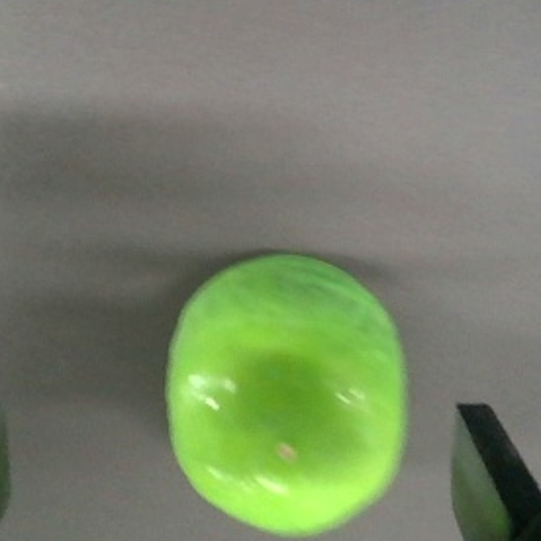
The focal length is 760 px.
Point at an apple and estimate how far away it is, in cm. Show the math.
Location: (287, 393)
Endpoints: (286, 255), (286, 536)
Apparent size = 536 − 255 = 281 px
True size ≈ 7.7 cm
Depth = focal length × true size ÷ apparent size = 760 × 7.7 ÷ 281 = 20.8 cm
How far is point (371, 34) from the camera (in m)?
0.238
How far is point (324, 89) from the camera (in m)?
0.242
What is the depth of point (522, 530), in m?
0.111
